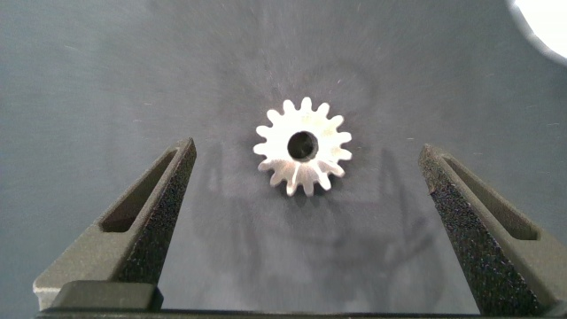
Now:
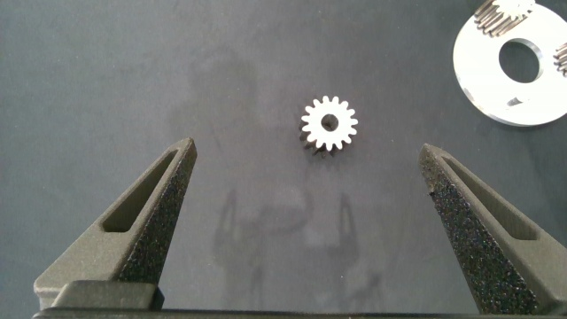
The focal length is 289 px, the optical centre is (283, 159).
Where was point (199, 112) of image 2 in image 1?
[97, 154]
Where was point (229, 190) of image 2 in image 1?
[174, 263]
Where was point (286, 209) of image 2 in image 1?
[264, 274]
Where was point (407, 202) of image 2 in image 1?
[441, 228]
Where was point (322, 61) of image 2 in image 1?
[275, 24]
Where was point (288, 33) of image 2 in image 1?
out of view
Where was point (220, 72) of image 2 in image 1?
[110, 80]
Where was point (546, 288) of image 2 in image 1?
on the gripper
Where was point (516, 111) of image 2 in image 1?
out of view
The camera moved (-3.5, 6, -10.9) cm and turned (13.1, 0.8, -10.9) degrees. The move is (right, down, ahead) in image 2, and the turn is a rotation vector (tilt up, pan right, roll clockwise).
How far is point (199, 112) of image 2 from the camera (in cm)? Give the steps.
Match in image 1: (97, 154)
Lens distortion: small
With the camera's turn undone = (97, 154) rotated by (-13.1, -0.8, 10.9) degrees = (88, 184)
Parallax in x = 88 − 199 = -111 px
Pixels from centre = 88 − 283 = -195 px
Depth = (focal length × move right − pixels from centre × move ahead) / parallax = (289 × (-3.5) − (-195) × (-10.9)) / (-111) = (-1011.5 − 2125.5) / (-111) = -3137 / (-111) = 28.3 cm
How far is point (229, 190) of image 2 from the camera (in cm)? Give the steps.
Match in image 1: (174, 263)
Lens distortion: small
With the camera's turn undone = (174, 263) rotated by (-13.1, -0.8, 10.9) degrees = (130, 319)
Parallax in y = 319 − 190 = 129 px
Pixels from centre = 319 − 159 = 160 px
Depth = (focal length × move down − pixels from centre × move ahead) / parallax = (289 × 6 − 160 × (-10.9)) / 129 = (1734 − (-1744)) / 129 = 3478 / 129 = 27.0 cm
